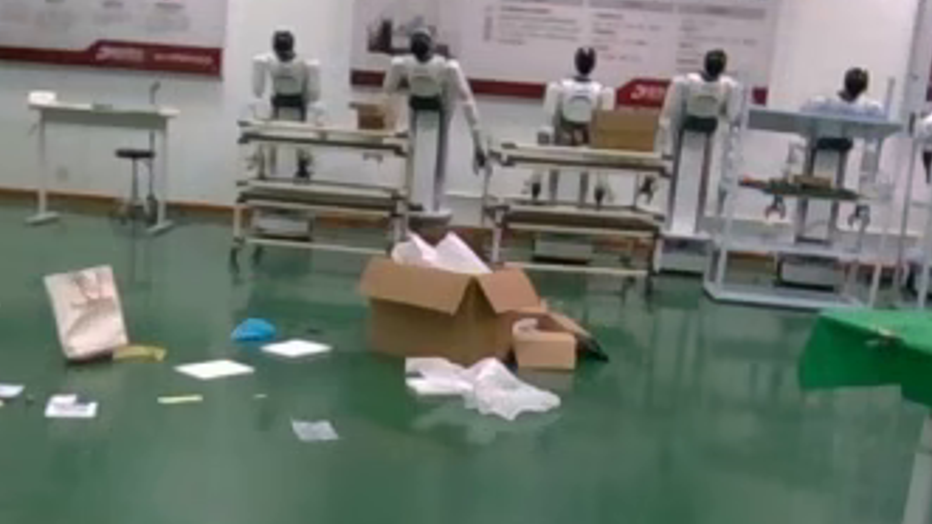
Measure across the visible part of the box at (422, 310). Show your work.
True size ≈ 59.5 cm
Endpoints: (370, 305), (513, 320)
Apparent size = √((513 − 370)² + (320 − 305)²) = 144 px
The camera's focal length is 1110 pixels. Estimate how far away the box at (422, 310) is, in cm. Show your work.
Depth = focal length × true size ÷ apparent size = 1110 × 59.5 ÷ 144 = 458.6 cm
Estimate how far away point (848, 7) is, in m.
6.680
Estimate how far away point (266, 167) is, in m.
7.001
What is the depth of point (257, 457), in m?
3.458
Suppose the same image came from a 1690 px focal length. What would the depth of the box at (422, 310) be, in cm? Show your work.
Depth = focal length × true size ÷ apparent size = 1690 × 59.5 ÷ 144 = 698.3 cm
